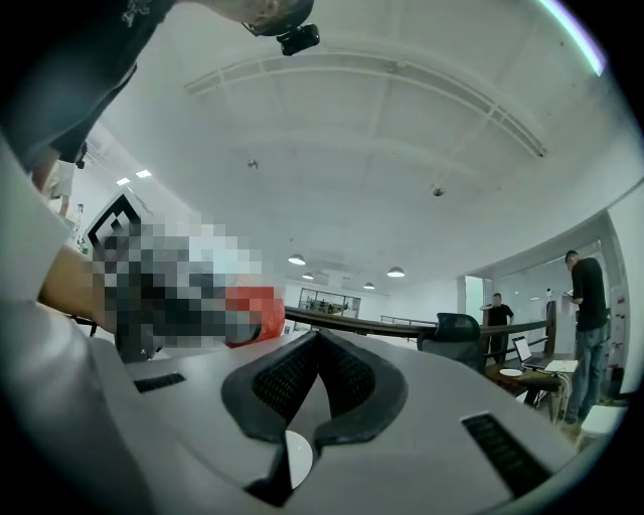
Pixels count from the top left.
### camera to pixel [281, 224] distance pls
Round it. Reply in plain English.
It's roughly 4.7 meters from the lens.

### depth of pixel [299, 161]
Round it. Reply in plain English.
The depth is 2.6 meters.

### What is the distance between pixel [365, 127] and pixel [318, 268], measured point to point? Round it. Reply in plain English.
Close to 5.4 meters.

### How much farther away does pixel [318, 268] sit than pixel [437, 153]? Round it. Reply in plain English.
The gap is 4.7 meters.

### What's the distance from my viewpoint to pixel [431, 146]? Round it. Reply in plain English.
1.8 meters or so.

